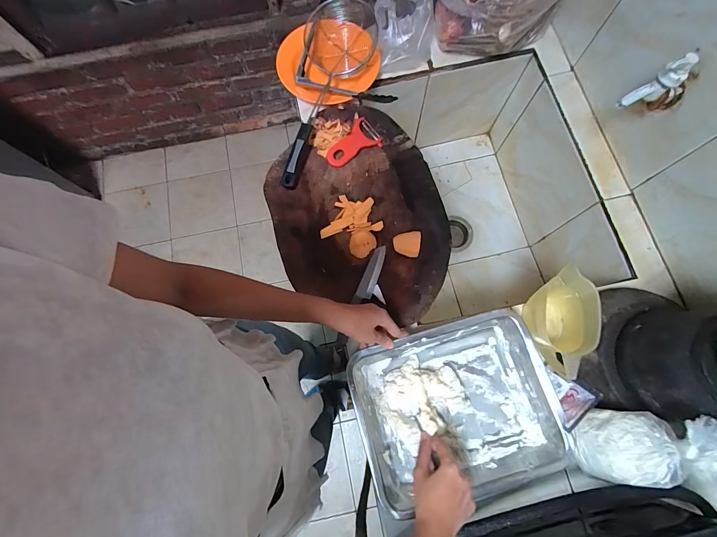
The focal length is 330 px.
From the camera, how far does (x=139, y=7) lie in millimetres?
1015

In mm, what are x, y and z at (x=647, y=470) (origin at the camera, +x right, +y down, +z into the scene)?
(365, 255, 414)

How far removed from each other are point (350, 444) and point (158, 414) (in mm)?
1180

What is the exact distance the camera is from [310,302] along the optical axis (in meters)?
0.445

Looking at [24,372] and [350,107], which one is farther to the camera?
[350,107]

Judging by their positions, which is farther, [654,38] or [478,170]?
[478,170]

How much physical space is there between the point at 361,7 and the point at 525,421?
0.829 meters

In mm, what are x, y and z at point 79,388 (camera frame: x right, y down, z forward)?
(-143, 62, 169)

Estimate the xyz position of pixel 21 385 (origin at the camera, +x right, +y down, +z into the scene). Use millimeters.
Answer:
(-156, 54, 152)

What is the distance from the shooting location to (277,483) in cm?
34.8

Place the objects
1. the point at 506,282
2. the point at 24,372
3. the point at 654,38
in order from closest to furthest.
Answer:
the point at 24,372, the point at 654,38, the point at 506,282

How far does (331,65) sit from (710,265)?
0.778 m

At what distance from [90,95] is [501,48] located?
138.9 cm

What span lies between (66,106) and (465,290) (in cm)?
155.2

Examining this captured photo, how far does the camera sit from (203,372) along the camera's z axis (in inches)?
8.83

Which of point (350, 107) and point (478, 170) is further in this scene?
point (478, 170)

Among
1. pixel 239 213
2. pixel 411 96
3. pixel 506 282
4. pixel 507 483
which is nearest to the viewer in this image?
pixel 507 483

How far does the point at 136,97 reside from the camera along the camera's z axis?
4.080ft

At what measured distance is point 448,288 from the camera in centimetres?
85.4

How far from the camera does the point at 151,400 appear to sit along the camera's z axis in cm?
19.4

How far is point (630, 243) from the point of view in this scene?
1.959 ft

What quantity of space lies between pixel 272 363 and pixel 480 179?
791 mm

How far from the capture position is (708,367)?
0.395 meters
